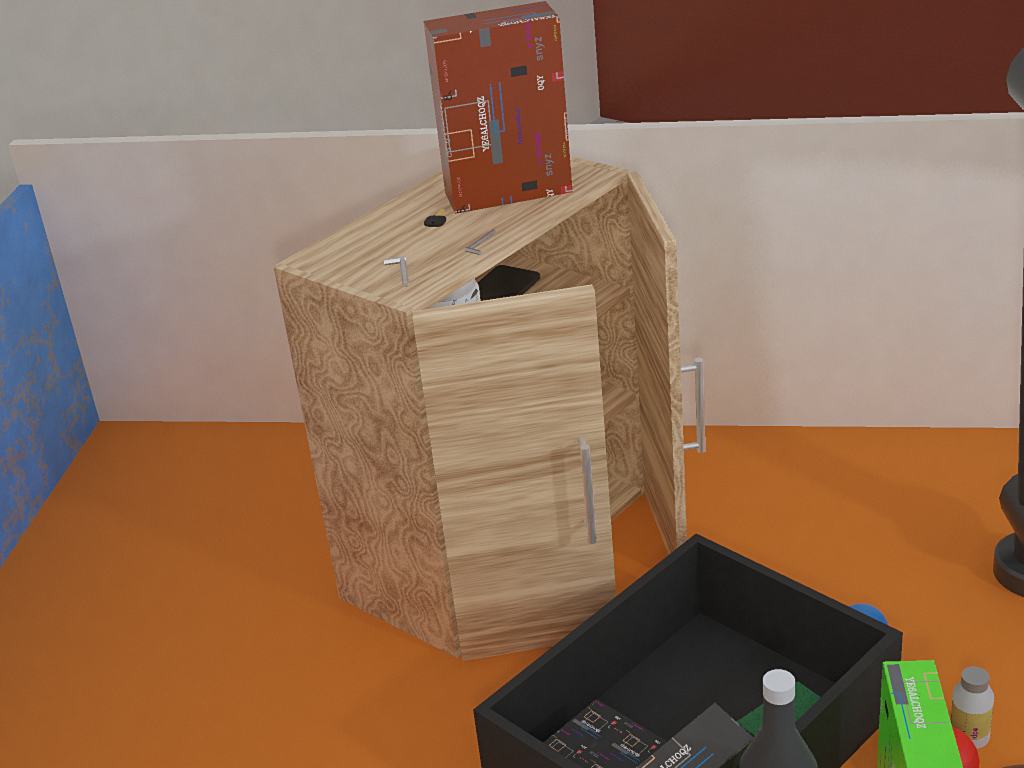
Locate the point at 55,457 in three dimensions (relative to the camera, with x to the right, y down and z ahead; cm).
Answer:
(-71.4, 11.5, 233.2)

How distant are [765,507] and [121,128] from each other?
224.3 centimetres

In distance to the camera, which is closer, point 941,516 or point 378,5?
point 941,516

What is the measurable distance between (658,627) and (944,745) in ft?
1.652

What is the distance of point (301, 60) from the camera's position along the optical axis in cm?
415.7

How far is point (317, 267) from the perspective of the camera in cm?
176.0

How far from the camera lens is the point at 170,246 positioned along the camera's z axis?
2.279 metres

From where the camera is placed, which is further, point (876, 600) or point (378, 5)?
point (378, 5)

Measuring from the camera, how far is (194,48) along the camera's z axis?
3.846 metres

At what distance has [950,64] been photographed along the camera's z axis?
4.468 meters

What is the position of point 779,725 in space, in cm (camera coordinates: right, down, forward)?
(25.5, 32.5, 142.1)

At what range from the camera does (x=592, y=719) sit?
5.627 ft

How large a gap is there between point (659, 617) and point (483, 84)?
693mm

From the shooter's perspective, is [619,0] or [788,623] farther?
[619,0]

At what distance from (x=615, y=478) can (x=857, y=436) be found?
378 mm

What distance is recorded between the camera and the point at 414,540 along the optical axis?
1.852 meters

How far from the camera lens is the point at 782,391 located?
7.408 ft
